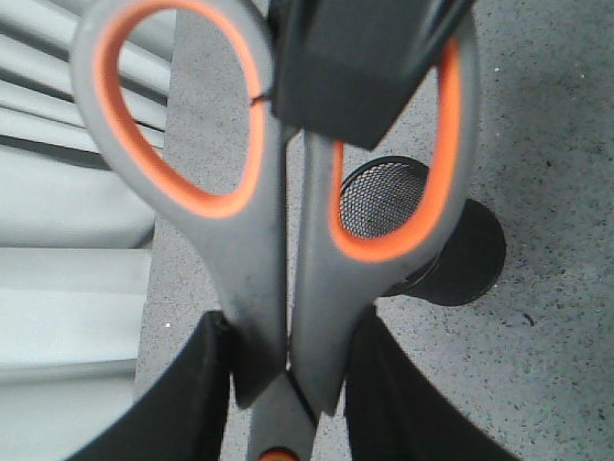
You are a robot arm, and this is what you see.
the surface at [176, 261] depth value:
61.1 centimeters.
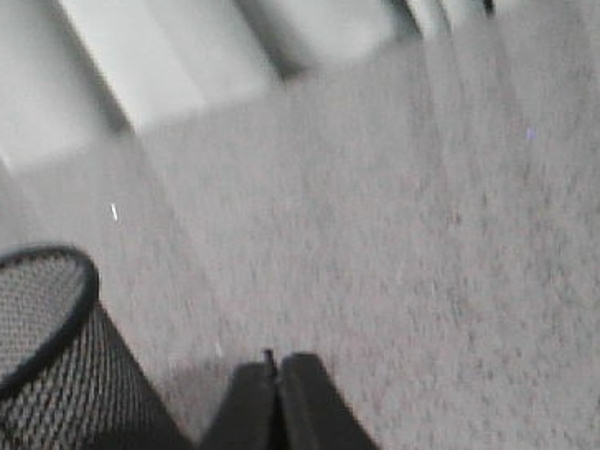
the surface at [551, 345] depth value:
29.9 centimeters.
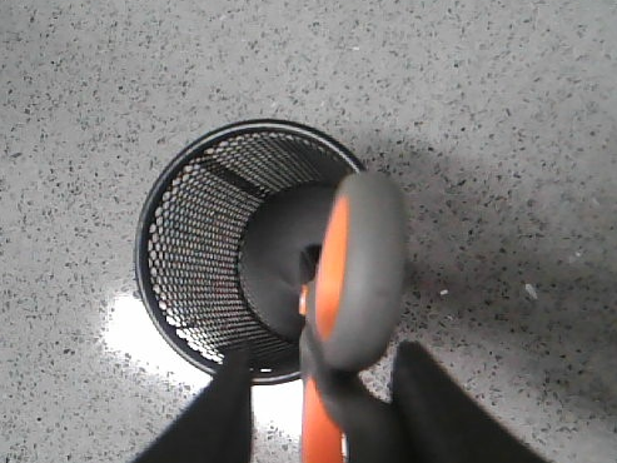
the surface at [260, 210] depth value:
29.7 centimeters.
